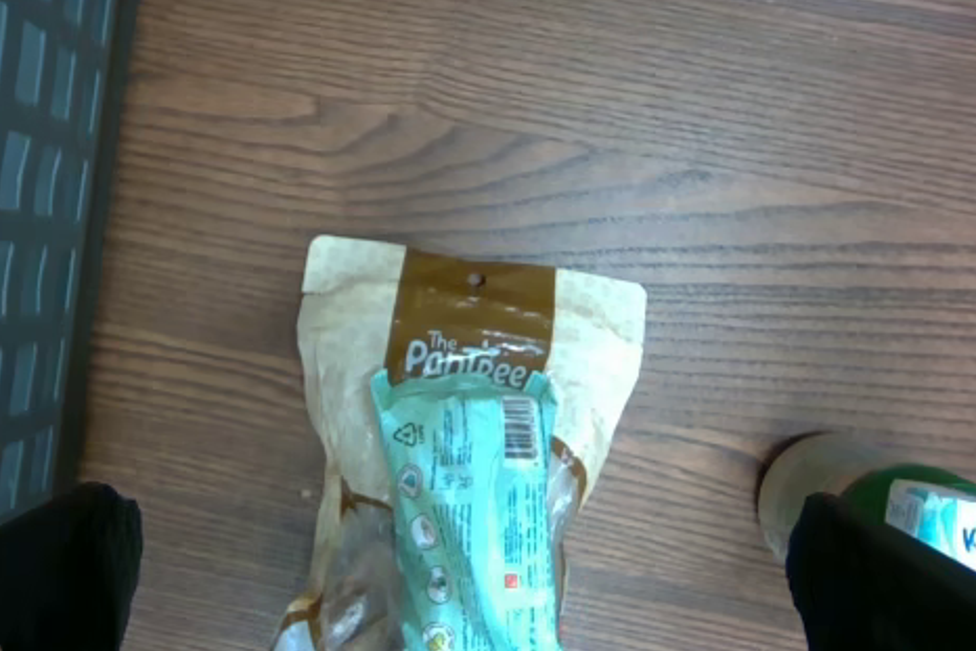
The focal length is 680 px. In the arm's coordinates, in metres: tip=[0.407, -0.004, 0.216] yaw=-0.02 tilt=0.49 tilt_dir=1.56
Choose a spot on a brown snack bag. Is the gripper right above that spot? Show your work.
Brown snack bag: pixel (419, 315)
Where the gripper would land: (456, 384)
Gap right in the image ≈ -0.016 m
Gap up in the image ≈ 0.028 m
Image right, in the arm's axes = (cos(yaw), sin(yaw)) = (cos(-0.02), sin(-0.02)) = (1.000, -0.020)
Image up, in the arm's axes = (-sin(yaw), cos(yaw)) = (0.020, 1.000)
Move = gap right × image right + gap up × image up = -0.016 × (1.000, -0.020) + 0.028 × (0.020, 1.000) = (-0.015, 0.028) m
Target = tip + move = (0.407, -0.004) + (-0.015, 0.028) = (0.392, 0.024) m
Distance to move = √((-0.015)² + 0.028²) = 0.032 m
Lined up (within 0.02 m)? 0.032 ≥ 0.02, so no
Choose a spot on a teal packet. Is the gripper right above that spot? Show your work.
Teal packet: pixel (466, 428)
Where the gripper would land: (456, 384)
Gap right in the image ≈ 0.003 m
Gap up in the image ≈ -0.016 m
Image right, in the arm's axes = (cos(yaw), sin(yaw)) = (cos(-0.02), sin(-0.02)) = (1.000, -0.020)
Image up, in the arm's axes = (-sin(yaw), cos(yaw)) = (0.020, 1.000)
Move = gap right × image right + gap up × image up = 0.003 × (1.000, -0.020) + (-0.016) × (0.020, 1.000) = (0.003, -0.016) m
Target = tip + move = (0.407, -0.004) + (0.003, -0.016) = (0.410, -0.020) m
Distance to move = √(0.003² + (-0.016)²) = 0.016 m
Lined up (within 0.02 m)? 0.016 < 0.02, so yes
